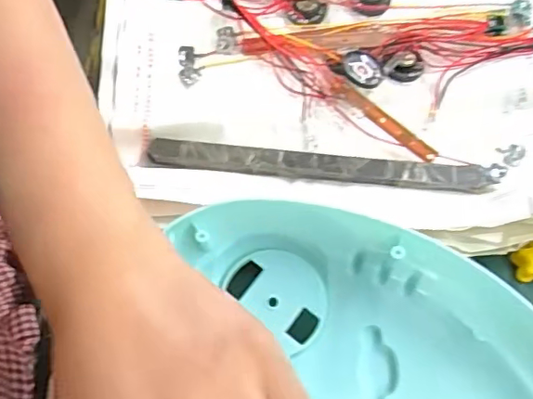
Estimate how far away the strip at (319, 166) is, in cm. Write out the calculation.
Edges: (146, 151), (495, 182)
Actual size ≈ 21.2 cm
Apparent size = sqrt((495 - 146)^2 + (182 - 151)^2) = 350 px
Focal length ≈ 550 px
Depth = focal length * actual size / apparent size = 550 * 21.2 / 350 = 33.3 cm
